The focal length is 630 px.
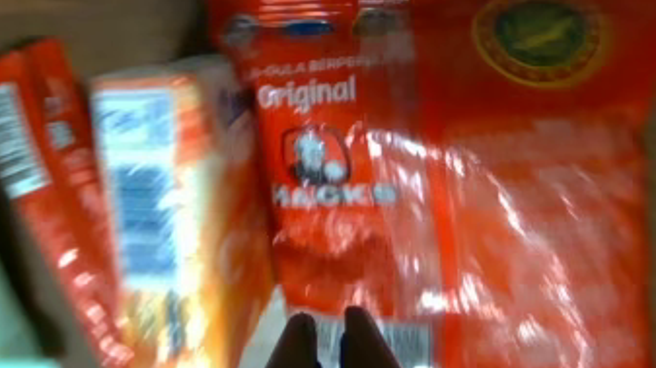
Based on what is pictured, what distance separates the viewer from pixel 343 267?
6.57 inches

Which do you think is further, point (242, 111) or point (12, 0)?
point (12, 0)

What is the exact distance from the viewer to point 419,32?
0.144 meters

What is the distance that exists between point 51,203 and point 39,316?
4.7cm

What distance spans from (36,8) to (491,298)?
0.494 ft

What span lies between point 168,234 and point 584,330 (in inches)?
3.86

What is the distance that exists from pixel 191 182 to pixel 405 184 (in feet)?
0.160

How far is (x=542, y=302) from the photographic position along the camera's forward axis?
15.0 cm

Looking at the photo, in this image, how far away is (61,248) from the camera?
0.188m

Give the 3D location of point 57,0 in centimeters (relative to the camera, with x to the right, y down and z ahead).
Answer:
(-8.0, -5.4, 18.0)

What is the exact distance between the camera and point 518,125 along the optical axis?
0.451 ft

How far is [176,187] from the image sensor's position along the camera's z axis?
13.4 centimetres

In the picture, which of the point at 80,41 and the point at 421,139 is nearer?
the point at 421,139

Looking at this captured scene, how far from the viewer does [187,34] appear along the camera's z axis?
17.7cm

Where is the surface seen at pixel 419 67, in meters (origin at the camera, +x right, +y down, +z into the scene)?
(0.021, -0.026, 0.141)

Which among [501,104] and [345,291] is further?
[345,291]

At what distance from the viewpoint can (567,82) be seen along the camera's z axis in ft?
0.450

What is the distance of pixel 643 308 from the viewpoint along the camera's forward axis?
5.96 inches

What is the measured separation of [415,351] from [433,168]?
50mm

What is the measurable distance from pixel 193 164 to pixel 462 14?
0.070 meters

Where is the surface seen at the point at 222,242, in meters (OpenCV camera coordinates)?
(-0.023, 0.013, 0.141)
